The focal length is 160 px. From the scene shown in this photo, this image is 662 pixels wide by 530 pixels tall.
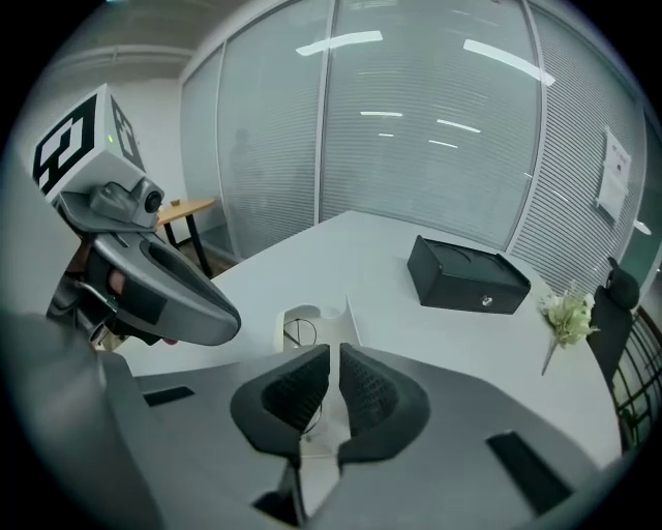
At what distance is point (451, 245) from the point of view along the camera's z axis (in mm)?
316

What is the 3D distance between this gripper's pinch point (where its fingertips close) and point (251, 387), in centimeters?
6.3

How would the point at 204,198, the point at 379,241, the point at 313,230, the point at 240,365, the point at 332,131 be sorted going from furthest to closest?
the point at 204,198 → the point at 332,131 → the point at 313,230 → the point at 379,241 → the point at 240,365

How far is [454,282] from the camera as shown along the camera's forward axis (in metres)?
0.218

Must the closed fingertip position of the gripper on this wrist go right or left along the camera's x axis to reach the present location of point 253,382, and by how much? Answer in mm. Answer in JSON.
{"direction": "left", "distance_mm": 26}

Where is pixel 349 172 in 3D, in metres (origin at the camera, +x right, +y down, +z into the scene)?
(0.093, -0.537, 0.800)

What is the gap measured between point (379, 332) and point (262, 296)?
0.201 meters

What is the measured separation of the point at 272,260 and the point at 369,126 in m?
0.832

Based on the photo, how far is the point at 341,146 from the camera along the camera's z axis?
2.447 feet

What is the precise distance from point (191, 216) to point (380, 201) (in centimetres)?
147.2

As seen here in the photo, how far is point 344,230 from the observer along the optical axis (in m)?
0.567

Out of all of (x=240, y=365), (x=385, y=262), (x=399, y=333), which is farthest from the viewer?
(x=385, y=262)

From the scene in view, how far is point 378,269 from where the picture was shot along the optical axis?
35.3 cm

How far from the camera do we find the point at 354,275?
12.84 inches

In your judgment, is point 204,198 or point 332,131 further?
point 204,198

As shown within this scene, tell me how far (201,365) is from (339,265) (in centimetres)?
30.9

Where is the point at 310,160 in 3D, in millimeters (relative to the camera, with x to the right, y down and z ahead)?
(-133, -658, 853)

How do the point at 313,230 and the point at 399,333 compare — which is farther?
the point at 313,230

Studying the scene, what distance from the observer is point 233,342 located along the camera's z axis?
0.594 feet

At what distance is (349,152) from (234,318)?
94.7 cm

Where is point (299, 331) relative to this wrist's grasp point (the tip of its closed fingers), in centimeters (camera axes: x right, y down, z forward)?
(-3.7, 3.3, 9.3)

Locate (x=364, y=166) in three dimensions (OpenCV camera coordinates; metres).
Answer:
(0.172, -0.547, 0.750)

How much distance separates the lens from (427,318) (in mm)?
234

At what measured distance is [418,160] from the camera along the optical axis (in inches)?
24.67

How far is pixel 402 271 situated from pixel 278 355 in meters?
0.334

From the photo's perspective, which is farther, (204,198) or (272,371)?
(204,198)

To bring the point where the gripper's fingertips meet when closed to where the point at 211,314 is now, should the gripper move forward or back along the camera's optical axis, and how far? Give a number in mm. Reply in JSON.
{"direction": "back", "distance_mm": 27}
